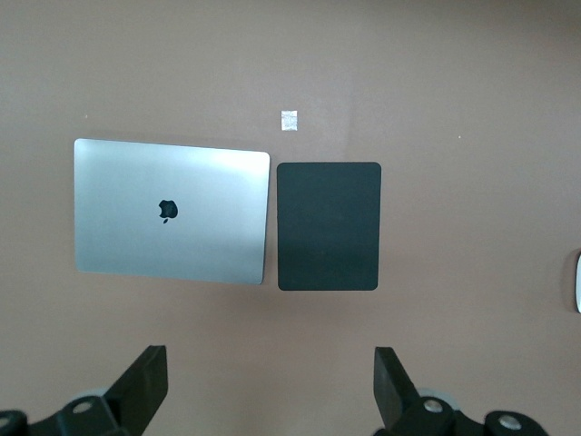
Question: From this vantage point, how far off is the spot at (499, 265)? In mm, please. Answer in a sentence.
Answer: The spot at (499, 265) lies at roughly 571 mm from the camera.

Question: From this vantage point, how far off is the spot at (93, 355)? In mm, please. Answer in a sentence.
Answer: The spot at (93, 355) lies at roughly 594 mm from the camera.

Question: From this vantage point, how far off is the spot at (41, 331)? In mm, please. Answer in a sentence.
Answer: The spot at (41, 331) lies at roughly 589 mm from the camera.

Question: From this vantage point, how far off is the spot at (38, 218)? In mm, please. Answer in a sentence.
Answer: The spot at (38, 218) lies at roughly 563 mm from the camera.

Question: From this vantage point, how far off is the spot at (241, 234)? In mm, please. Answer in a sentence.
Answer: The spot at (241, 234) lies at roughly 556 mm from the camera.

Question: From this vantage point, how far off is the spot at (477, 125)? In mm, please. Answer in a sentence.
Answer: The spot at (477, 125) lies at roughly 540 mm from the camera.

